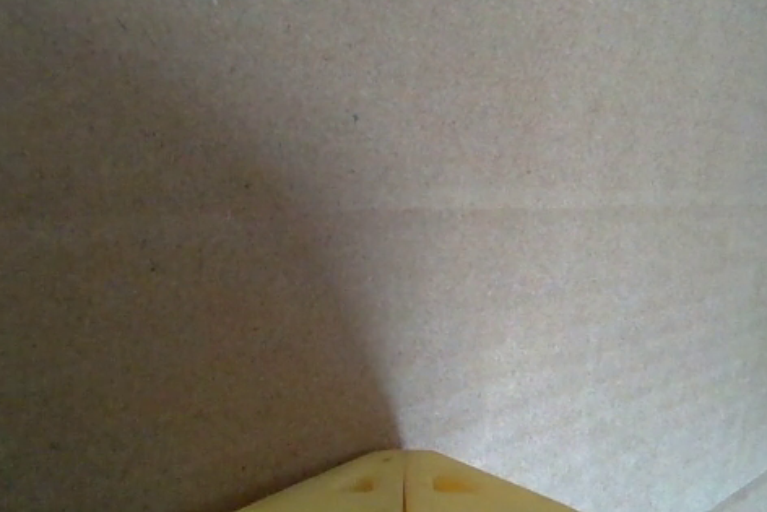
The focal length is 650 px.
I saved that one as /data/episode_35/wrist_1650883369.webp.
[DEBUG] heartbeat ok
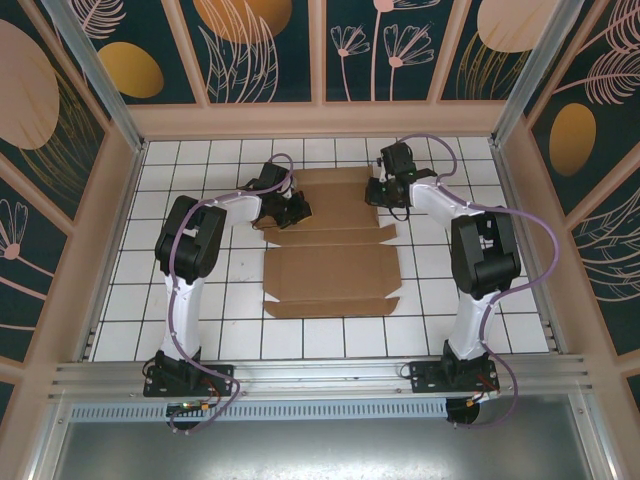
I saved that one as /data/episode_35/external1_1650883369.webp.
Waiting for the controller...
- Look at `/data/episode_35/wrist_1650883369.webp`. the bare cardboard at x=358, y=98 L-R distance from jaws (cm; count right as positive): -0.5
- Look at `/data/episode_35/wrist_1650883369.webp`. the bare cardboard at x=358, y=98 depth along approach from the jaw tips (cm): 1.1
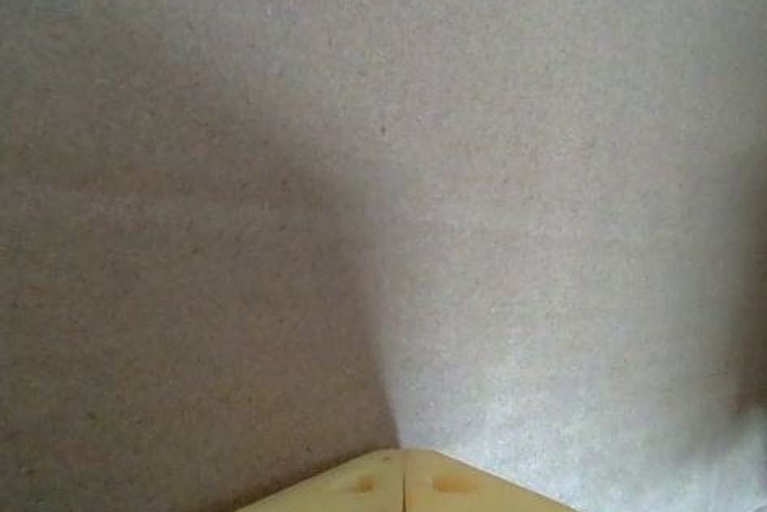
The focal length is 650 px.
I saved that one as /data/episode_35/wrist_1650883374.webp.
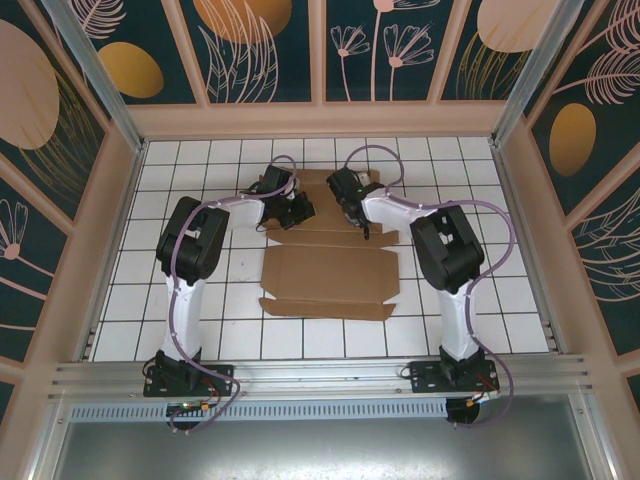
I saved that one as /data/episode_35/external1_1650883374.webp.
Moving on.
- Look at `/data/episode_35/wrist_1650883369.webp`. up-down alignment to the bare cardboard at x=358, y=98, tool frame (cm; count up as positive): 5.4
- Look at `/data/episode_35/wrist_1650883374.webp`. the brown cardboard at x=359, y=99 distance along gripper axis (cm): 1.2
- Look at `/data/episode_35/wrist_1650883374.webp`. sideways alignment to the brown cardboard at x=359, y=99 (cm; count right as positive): -0.5
